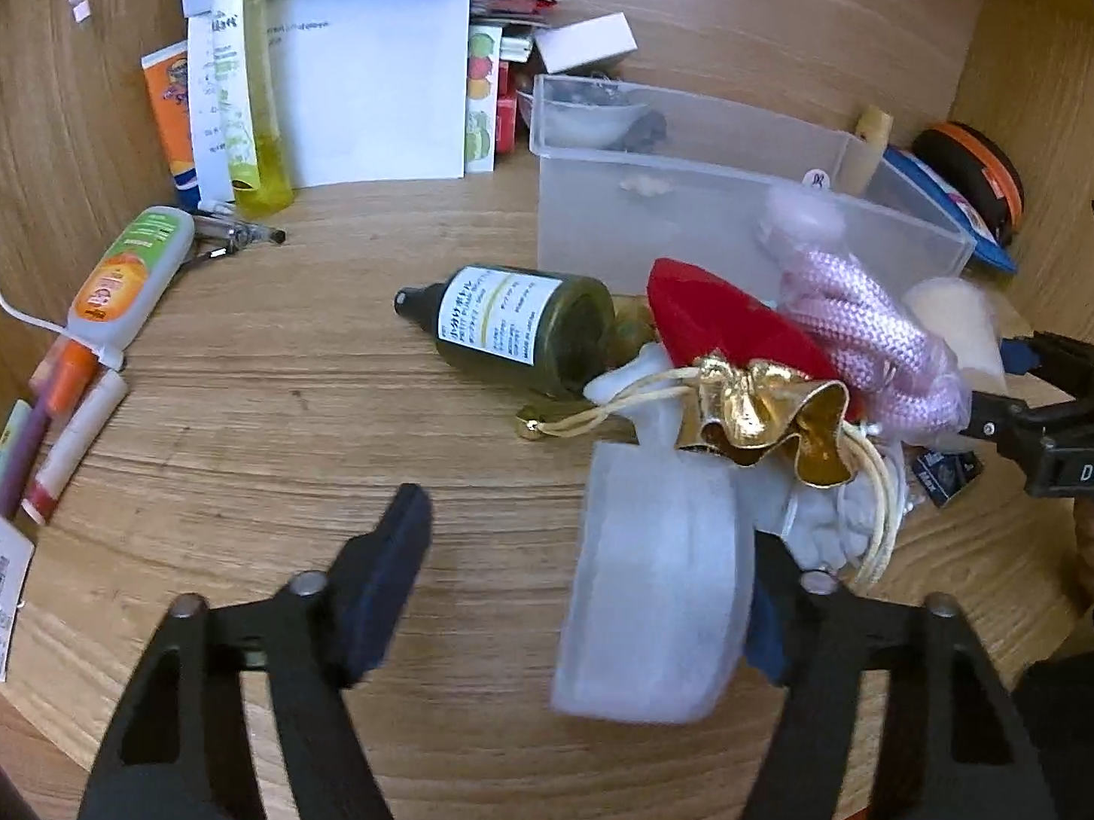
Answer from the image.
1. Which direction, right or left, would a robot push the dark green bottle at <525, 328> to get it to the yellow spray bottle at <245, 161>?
left
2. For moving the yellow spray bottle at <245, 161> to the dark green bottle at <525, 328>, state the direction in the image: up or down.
down
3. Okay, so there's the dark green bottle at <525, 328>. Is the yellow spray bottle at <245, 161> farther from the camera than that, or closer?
farther
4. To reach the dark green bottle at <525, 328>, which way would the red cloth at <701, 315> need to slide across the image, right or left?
left
